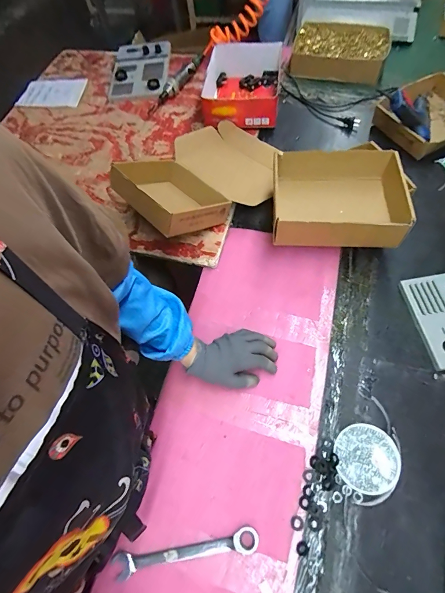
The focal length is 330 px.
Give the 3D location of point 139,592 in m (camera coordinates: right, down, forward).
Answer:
(-0.119, 0.427, 0.478)

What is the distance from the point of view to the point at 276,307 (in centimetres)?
66.2

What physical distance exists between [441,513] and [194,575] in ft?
1.239

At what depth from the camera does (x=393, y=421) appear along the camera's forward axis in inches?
22.01

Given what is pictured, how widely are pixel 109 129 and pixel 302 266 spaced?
0.755 meters

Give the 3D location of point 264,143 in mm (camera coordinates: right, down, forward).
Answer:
(110, -400, 866)

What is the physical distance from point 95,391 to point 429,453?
1.773 ft

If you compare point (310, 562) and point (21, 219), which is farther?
point (310, 562)

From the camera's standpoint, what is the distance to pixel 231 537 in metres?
0.498

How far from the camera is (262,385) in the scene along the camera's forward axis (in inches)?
23.60

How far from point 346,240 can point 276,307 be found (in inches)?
7.25

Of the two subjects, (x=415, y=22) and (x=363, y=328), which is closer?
(x=363, y=328)

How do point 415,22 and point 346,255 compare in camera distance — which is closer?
point 346,255

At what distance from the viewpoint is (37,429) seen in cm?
21.9

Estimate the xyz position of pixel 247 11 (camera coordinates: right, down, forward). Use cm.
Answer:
(8.4, -96.9, 112.4)

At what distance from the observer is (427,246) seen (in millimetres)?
729

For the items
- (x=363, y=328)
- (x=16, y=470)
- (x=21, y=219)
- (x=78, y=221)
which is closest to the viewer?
(x=16, y=470)

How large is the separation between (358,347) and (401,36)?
3.665 feet

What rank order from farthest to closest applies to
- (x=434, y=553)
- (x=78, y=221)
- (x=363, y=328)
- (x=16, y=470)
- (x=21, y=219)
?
(x=363, y=328) → (x=434, y=553) → (x=78, y=221) → (x=21, y=219) → (x=16, y=470)

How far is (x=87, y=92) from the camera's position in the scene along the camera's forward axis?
1125 mm

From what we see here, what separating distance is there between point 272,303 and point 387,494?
364 mm

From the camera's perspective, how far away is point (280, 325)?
648 millimetres

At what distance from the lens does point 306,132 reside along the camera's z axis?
0.934 meters
